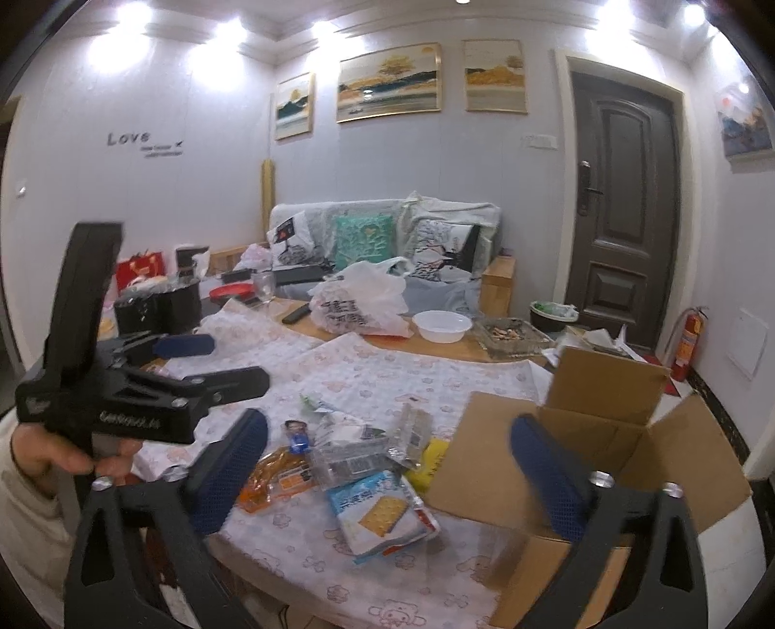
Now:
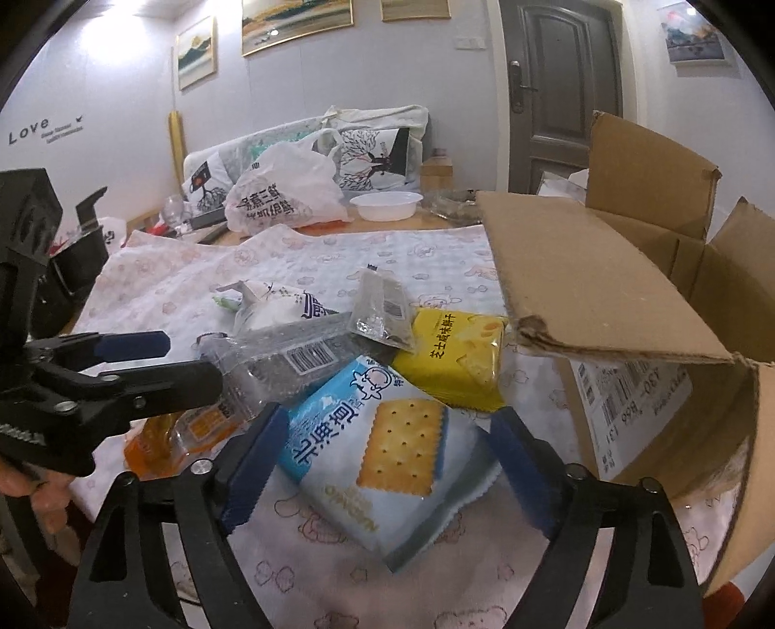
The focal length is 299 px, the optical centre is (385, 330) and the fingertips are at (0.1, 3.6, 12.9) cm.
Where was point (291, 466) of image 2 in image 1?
[336, 508]
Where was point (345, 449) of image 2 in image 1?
[360, 508]
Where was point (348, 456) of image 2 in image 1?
[360, 511]
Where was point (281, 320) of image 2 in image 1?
[348, 440]
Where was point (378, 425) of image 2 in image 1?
[378, 504]
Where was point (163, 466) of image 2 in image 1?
[260, 500]
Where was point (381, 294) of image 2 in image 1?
[411, 427]
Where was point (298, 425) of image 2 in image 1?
[345, 493]
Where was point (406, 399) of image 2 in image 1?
[394, 497]
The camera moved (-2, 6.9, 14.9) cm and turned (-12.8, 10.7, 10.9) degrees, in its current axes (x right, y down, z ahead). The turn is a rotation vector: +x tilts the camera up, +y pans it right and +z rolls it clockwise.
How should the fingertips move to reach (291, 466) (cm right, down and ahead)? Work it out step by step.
Match in image 1: (336, 508)
Lens distortion: too large to triangulate
Estimated depth ≈ 11.3 cm
Right of the camera ≈ -4.0 cm
Down from the camera ≈ 5.8 cm
Offset = (right, down, depth) - fingertips = (-4.0, 5.8, 11.3) - (0.1, 3.6, 12.9) = (-4.1, 2.2, -1.6) cm
Between the fingers? maybe
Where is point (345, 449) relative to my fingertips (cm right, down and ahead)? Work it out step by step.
Match in image 1: (360, 508)
Lens distortion: too large to triangulate
Estimated depth ≈ 11.2 cm
Right of the camera ≈ -1.6 cm
Down from the camera ≈ 4.8 cm
Offset = (right, down, depth) - fingertips = (-1.6, 4.8, 11.2) - (0.1, 3.6, 12.9) = (-1.7, 1.2, -1.7) cm
Between the fingers? yes
